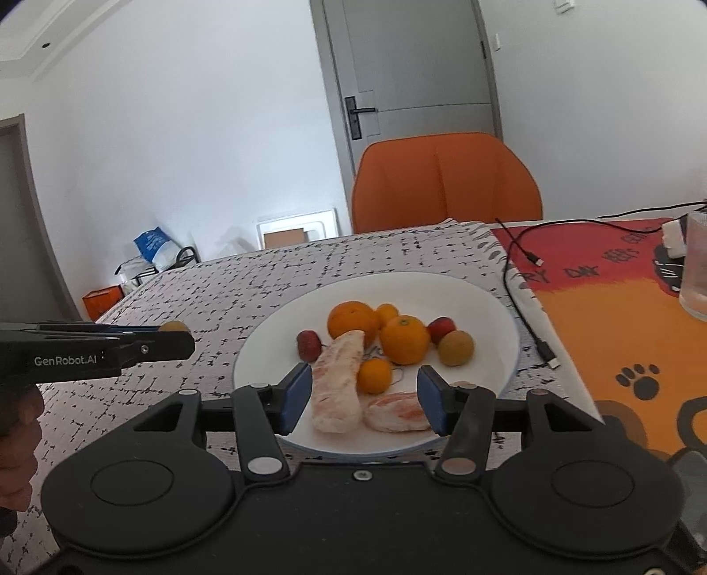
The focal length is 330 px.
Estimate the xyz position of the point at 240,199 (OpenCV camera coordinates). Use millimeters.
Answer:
(-707, -531, 1753)

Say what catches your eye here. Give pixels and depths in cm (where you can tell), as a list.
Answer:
- white plate (487, 318): 23.8 cm
- yellow-brown fruit (456, 347): 22.6 cm
- black cable (545, 350)

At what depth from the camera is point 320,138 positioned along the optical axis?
158.7 cm

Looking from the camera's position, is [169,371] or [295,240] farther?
[295,240]

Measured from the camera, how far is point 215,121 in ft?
5.057

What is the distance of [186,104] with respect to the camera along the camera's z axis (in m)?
1.485

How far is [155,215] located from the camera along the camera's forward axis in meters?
1.800

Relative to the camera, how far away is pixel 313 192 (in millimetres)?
1723

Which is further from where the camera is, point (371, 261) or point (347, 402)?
point (371, 261)

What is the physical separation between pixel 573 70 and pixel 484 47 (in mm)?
811

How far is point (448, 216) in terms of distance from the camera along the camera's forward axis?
799 mm

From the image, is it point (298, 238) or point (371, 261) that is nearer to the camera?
point (371, 261)

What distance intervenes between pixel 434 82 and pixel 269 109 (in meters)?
0.872

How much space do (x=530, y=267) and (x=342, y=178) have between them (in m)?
1.457

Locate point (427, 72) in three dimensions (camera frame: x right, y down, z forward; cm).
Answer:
(32.9, -111.9, 138.7)

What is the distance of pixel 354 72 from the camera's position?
1.409 metres

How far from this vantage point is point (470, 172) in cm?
76.6

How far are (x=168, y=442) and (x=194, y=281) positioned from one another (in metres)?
0.529
